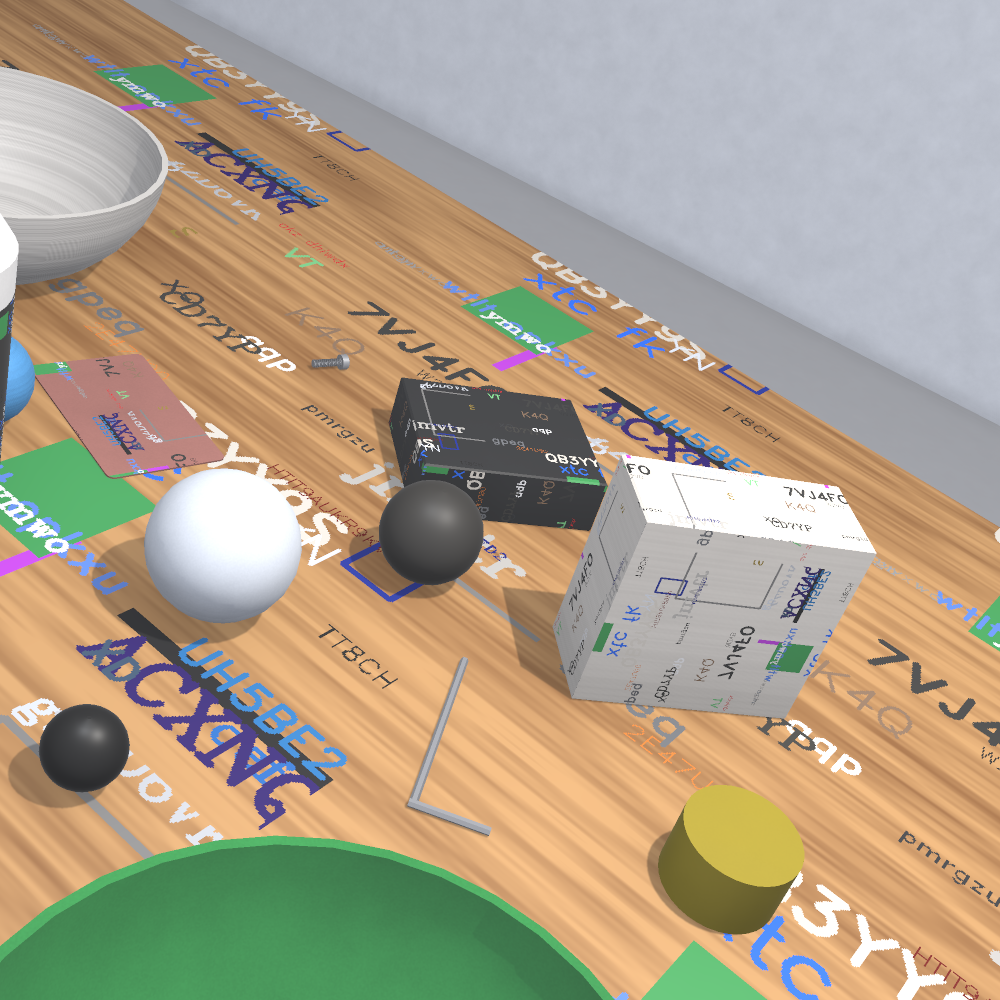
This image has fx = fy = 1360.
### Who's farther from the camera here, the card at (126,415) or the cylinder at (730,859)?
card

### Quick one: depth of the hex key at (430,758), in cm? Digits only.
48.1

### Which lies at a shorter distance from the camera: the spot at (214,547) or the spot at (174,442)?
spot at (214,547)

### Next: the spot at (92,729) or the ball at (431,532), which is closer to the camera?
spot at (92,729)

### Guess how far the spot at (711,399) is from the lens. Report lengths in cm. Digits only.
76.6

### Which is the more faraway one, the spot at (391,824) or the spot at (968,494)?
spot at (968,494)

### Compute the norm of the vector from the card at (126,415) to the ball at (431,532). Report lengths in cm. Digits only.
15.9

